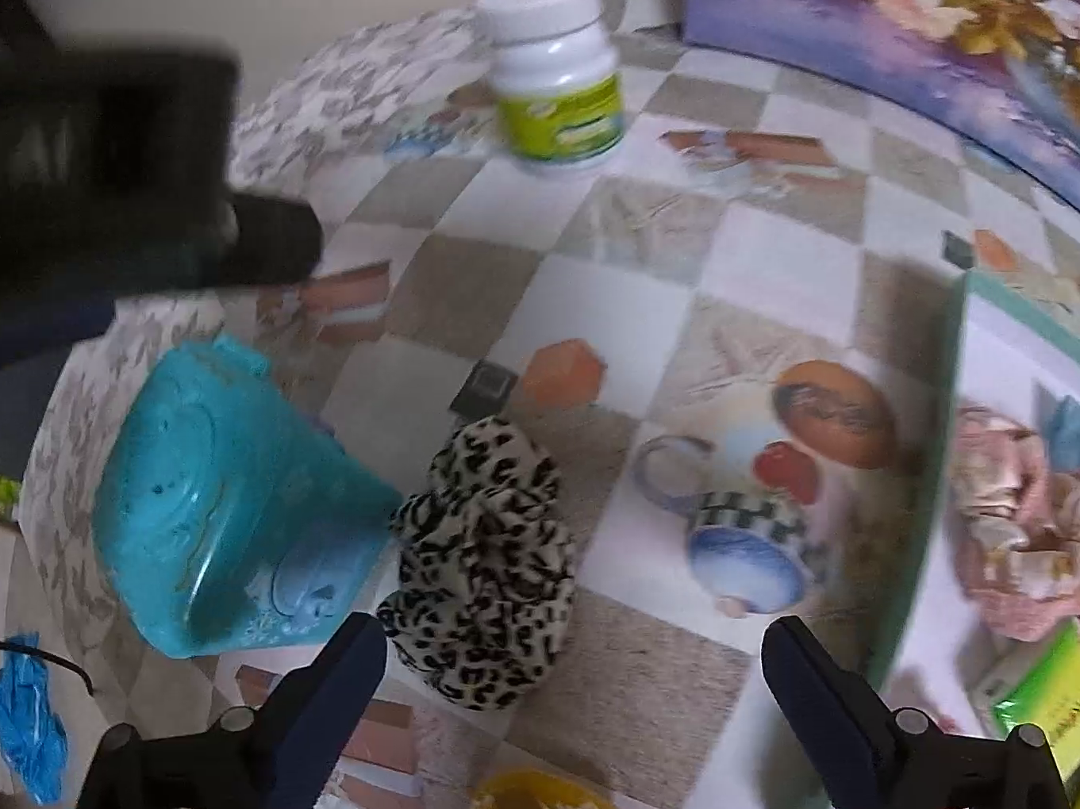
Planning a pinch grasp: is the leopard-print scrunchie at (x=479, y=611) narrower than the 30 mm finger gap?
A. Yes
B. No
B. No
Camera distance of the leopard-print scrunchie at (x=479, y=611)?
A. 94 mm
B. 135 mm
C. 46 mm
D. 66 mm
B. 135 mm
